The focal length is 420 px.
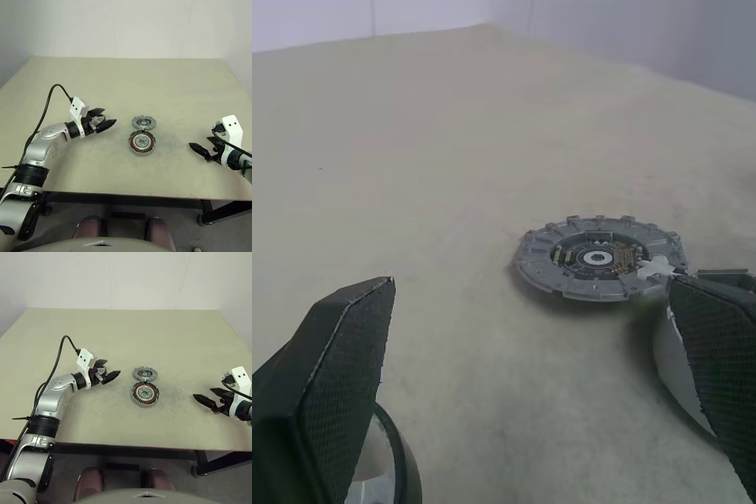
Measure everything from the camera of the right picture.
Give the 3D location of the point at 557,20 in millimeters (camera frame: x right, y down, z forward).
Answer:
(115, -496, 889)

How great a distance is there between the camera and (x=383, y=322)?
9.4cm

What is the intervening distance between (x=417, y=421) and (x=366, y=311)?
9.3 centimetres

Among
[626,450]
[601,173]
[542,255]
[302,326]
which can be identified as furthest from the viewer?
[601,173]

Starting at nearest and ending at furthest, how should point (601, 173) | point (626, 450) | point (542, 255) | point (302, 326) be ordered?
point (302, 326), point (626, 450), point (542, 255), point (601, 173)

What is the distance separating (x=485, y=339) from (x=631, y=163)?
0.805 ft

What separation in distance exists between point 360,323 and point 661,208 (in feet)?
0.896

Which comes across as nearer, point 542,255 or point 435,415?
point 435,415

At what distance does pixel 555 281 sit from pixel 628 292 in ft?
0.116

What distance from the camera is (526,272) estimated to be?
217 mm

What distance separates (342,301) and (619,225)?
0.196m

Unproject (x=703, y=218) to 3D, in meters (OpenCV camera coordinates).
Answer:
(0.143, -0.024, 0.301)

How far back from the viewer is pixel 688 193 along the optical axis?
332mm

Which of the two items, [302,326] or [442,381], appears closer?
[302,326]

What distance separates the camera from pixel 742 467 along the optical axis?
0.075m

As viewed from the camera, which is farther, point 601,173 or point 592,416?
point 601,173

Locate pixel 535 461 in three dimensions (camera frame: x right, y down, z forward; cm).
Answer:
(1.2, 7.7, 15.1)

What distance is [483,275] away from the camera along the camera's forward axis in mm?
234

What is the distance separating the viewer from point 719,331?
0.082 metres

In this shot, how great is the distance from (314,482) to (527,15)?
3.209 feet

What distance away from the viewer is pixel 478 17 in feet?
2.729

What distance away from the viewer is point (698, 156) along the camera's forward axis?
1.315 ft

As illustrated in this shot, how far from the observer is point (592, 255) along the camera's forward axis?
0.221m
